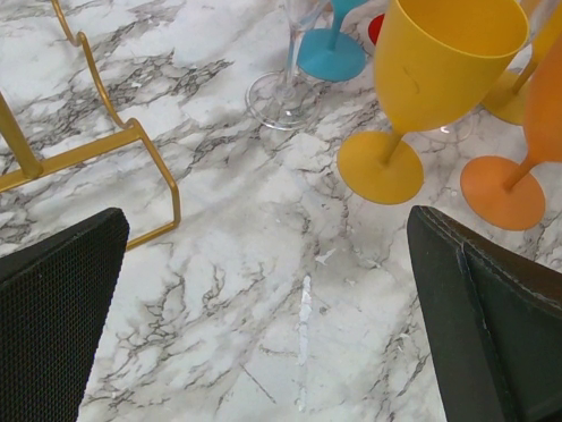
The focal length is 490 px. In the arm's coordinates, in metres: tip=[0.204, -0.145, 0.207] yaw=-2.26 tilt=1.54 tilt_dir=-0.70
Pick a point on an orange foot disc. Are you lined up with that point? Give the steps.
Orange foot disc: at (510, 209)
Where the gripper would land if lowered vertically: (235, 382)
Error right in the picture ≈ 0.220 m
Error up in the picture ≈ 0.137 m
Picture right, in the arm's axes = (cos(yaw), sin(yaw)) = (cos(-2.26), sin(-2.26)) = (-0.636, -0.772)
Picture up, in the arm's axes = (-sin(yaw), cos(yaw)) = (0.772, -0.636)
Move = error right × picture right + error up × picture up = 0.220 × (-0.636, -0.772) + 0.137 × (0.772, -0.636) = (-0.034, -0.257) m
New position = tip + move = (0.204, -0.145) + (-0.034, -0.257) = (0.170, -0.402) m
Length of the move = √((-0.034)² + (-0.257)²) = 0.259 m
Lined up (within 0.02 m)? 0.259 ≥ 0.02, so no
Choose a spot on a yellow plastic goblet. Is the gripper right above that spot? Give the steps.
Yellow plastic goblet: at (477, 27)
Where the gripper would land if lowered vertically: (235, 382)
Error right in the picture ≈ 0.141 m
Error up in the picture ≈ 0.185 m
Picture right, in the arm's axes = (cos(yaw), sin(yaw)) = (cos(-2.26), sin(-2.26)) = (-0.636, -0.772)
Picture up, in the arm's axes = (-sin(yaw), cos(yaw)) = (0.772, -0.636)
Move = error right × picture right + error up × picture up = 0.141 × (-0.636, -0.772) + 0.185 × (0.772, -0.636) = (0.053, -0.227) m
New position = tip + move = (0.204, -0.145) + (0.053, -0.227) = (0.257, -0.372) m
Length of the move = √(0.053² + (-0.227)²) = 0.233 m
Lined up (within 0.02 m)? 0.233 ≥ 0.02, so no
